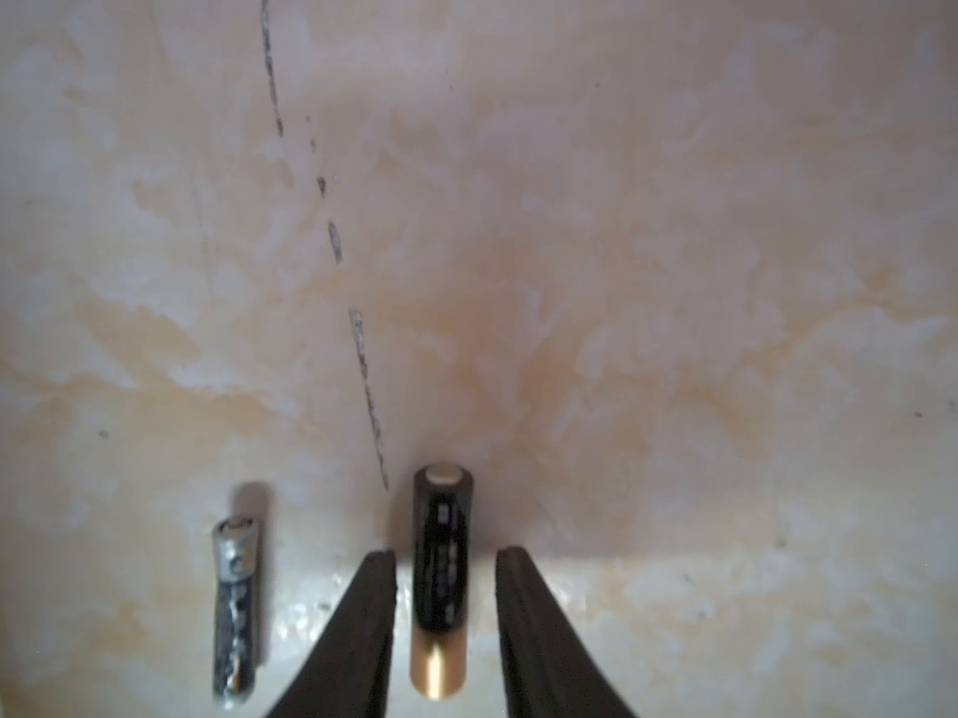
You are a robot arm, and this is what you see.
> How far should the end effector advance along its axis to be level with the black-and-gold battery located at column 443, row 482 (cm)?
0.6
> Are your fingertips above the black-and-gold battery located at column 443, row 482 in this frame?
no
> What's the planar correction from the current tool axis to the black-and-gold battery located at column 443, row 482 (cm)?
right 0.0 / up 2.3
